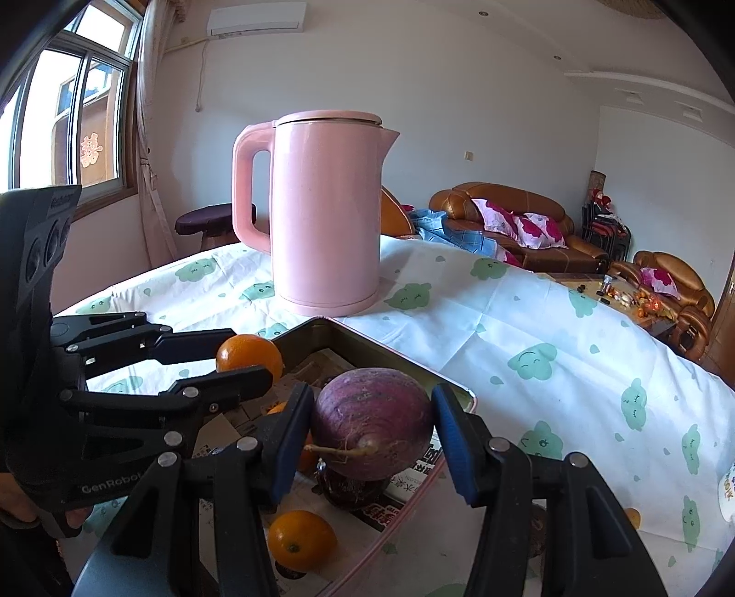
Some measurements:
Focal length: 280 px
1. What's the depth of the tabletop near column 528, row 329 in this frame? Reply in plain English.
I'd say 293 millimetres.
2. How far from the camera would you say the loose orange near column 301, row 539 is? Reply in plain English.
Depth: 93 millimetres.
3. Tell me the distance from the viewpoint to the spot at column 565, row 319. Reply in plain English.
Approximately 279 millimetres.
4. Which is farther out, the pink kettle near column 329, row 219 or the purple round fruit near column 372, row 423? Reply in plain English.
My answer is the pink kettle.
5. What distance is there between the tabletop near column 528, row 329 and the purple round fruit near column 372, row 423? Reply in plain English.
The distance is about 272 millimetres.
6. Report the depth value at the spot at column 435, row 237. Reply in plain English.
Approximately 1259 millimetres.
7. I'd like the distance from the camera to the spot at column 250, row 419. Reply in plain English.
191 millimetres from the camera.
